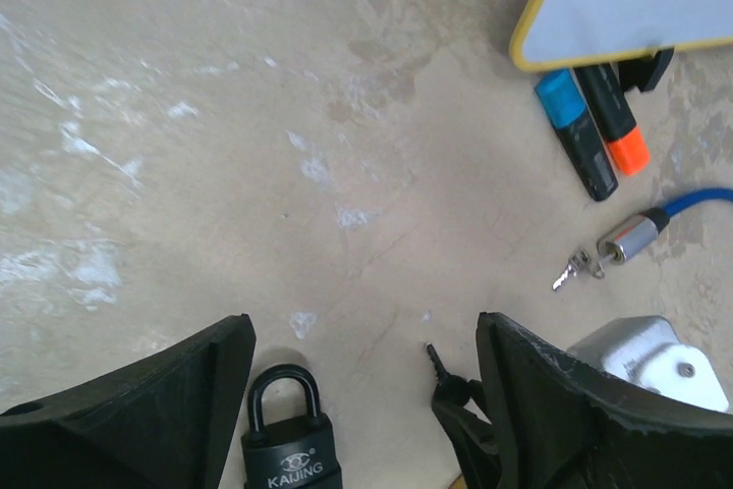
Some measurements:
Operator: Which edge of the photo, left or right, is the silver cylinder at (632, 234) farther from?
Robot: left
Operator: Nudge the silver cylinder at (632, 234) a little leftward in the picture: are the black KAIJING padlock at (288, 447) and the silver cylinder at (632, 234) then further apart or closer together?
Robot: closer together
